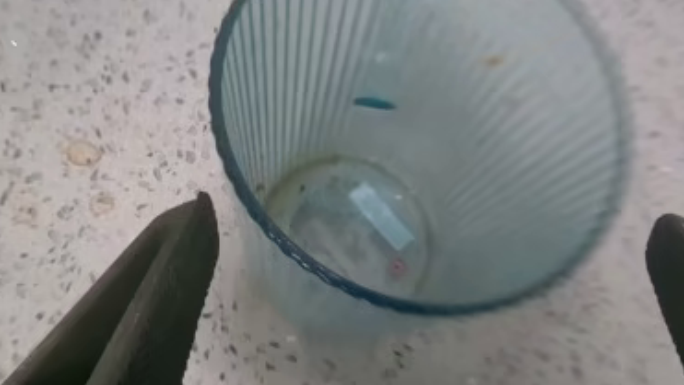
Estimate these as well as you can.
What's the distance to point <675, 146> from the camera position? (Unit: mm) Around 257 millimetres.
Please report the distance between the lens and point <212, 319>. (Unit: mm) Around 200 millimetres.
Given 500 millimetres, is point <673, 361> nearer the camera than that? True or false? True.
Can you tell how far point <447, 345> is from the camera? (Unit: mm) Around 210 millimetres.
